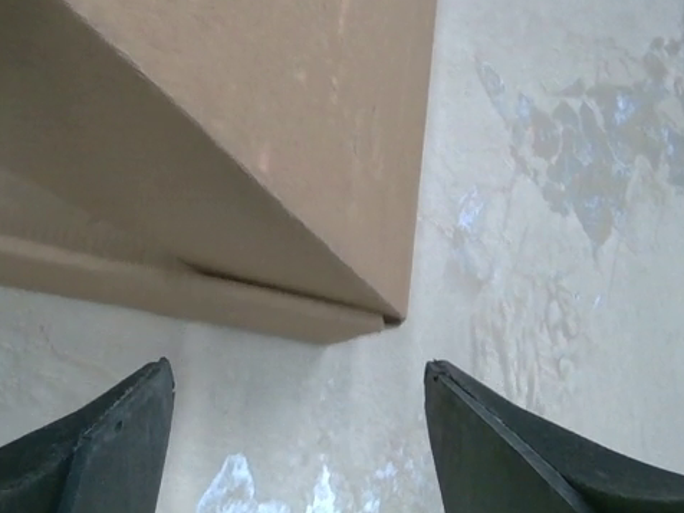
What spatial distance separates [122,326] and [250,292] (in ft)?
0.23

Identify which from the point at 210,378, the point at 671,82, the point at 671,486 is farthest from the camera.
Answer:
the point at 671,82

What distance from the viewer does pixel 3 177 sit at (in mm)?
237

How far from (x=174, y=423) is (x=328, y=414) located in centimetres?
6.4

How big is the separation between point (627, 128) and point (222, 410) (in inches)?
10.99

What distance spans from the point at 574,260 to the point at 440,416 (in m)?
0.22

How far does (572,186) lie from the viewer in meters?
0.34

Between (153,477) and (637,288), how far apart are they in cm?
29.2

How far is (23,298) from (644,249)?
1.021 feet

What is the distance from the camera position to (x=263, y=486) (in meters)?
0.25

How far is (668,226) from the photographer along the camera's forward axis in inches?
14.22

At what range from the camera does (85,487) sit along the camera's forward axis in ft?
0.29

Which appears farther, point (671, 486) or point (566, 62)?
point (566, 62)

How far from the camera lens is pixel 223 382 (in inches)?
9.88

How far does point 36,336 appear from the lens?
23.0 centimetres

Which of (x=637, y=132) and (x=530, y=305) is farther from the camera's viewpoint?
(x=637, y=132)

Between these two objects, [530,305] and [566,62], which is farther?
[566,62]

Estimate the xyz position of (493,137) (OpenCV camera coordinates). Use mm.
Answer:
(79, -62, 331)

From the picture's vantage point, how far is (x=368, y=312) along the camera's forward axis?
213 mm

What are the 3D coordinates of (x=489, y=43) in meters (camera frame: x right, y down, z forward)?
(0.080, -0.117, 0.346)

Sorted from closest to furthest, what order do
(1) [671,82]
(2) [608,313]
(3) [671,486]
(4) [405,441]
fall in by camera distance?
(3) [671,486] → (4) [405,441] → (2) [608,313] → (1) [671,82]

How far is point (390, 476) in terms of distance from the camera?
267 mm

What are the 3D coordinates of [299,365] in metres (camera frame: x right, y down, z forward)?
(-0.018, 0.046, 0.264)
